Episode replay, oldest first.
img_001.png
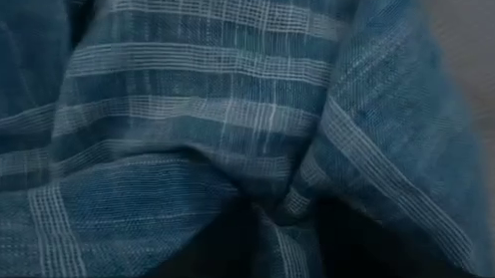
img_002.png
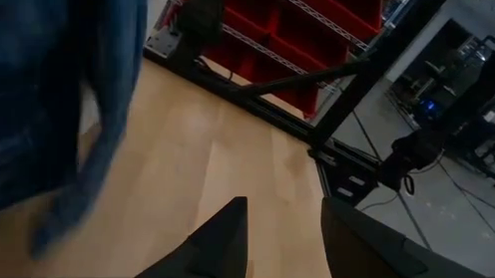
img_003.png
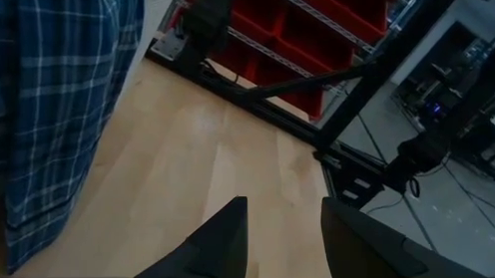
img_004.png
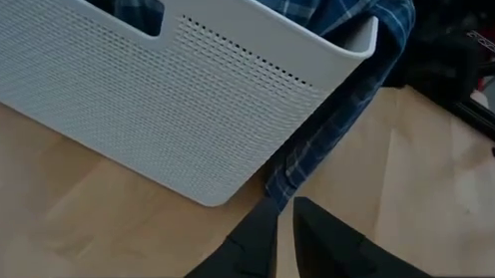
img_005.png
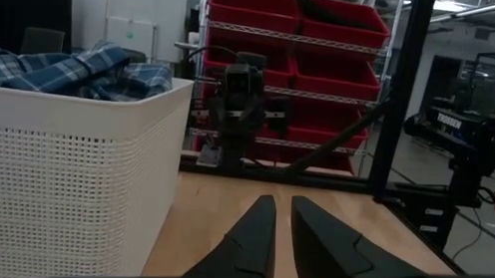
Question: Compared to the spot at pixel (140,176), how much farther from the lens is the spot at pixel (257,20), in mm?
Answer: 1645 mm

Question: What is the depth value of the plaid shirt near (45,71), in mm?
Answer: 255 mm

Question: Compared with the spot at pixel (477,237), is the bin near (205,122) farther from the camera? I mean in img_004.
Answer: nope

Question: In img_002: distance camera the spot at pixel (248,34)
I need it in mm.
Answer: 1999 mm

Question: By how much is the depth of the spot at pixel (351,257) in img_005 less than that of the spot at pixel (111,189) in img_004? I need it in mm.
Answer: 240 mm

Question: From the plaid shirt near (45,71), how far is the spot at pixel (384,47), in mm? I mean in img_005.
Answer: 2101 mm

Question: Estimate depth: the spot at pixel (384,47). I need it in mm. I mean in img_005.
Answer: 2019 mm

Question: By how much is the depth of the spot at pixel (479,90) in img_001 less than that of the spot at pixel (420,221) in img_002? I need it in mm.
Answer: 2835 mm

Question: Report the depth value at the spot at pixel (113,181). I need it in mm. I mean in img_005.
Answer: 230 mm

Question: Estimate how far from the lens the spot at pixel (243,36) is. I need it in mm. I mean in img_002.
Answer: 2011 mm

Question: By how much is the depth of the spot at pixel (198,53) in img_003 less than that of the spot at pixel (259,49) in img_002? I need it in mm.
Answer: 1318 mm

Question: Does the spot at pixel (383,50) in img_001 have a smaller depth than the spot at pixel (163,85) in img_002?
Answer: yep

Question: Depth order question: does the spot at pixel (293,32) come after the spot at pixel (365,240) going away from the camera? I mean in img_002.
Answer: yep

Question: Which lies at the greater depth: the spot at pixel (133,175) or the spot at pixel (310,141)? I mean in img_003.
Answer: the spot at pixel (310,141)

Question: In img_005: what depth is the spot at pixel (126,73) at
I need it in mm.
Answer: 330 mm

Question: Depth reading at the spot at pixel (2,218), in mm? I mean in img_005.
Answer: 231 mm

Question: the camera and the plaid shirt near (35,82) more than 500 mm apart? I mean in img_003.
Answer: nope

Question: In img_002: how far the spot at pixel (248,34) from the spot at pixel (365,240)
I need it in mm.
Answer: 2038 mm

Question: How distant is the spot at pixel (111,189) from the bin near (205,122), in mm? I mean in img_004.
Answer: 136 mm

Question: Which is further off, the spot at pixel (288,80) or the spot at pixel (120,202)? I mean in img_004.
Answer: the spot at pixel (120,202)

